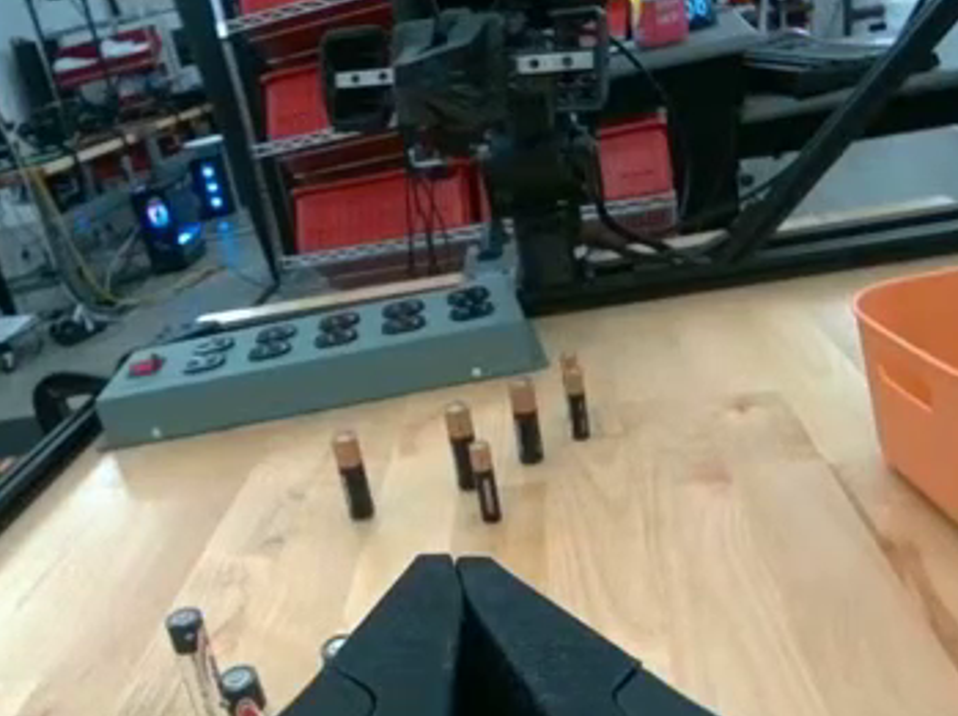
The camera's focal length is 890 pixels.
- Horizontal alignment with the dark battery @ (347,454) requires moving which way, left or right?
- left
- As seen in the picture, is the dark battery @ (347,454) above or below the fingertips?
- above
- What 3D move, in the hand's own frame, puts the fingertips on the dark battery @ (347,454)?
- 0.034 metres left, then 0.118 metres down, then 0.358 metres forward
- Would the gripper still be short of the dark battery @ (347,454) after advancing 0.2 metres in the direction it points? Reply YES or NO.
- YES
